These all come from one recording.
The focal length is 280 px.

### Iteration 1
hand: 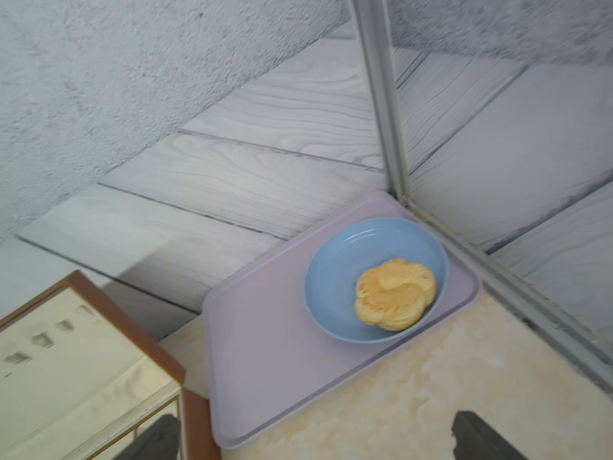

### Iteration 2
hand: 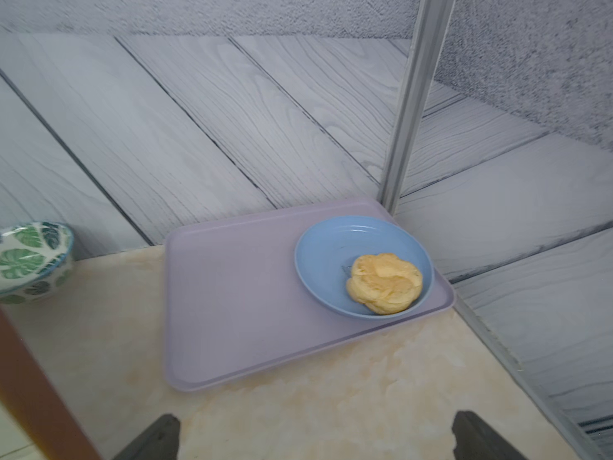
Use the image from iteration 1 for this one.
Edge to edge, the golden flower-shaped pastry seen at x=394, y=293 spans 9 cm.
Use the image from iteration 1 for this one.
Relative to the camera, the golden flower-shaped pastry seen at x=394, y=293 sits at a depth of 34 cm.
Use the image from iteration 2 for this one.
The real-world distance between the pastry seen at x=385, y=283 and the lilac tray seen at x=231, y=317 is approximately 19 cm.
